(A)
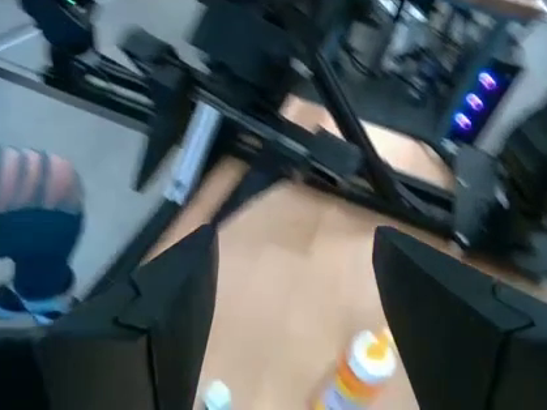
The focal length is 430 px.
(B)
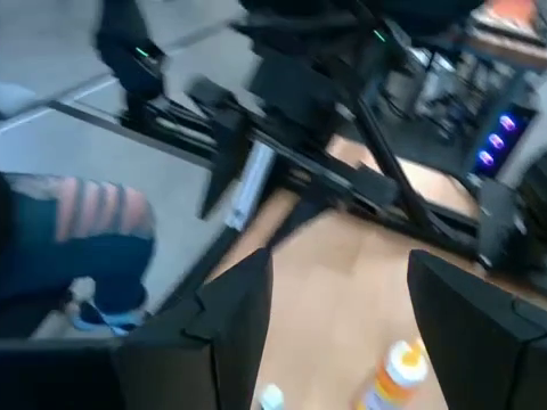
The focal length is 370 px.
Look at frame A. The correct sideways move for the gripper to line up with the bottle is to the right.
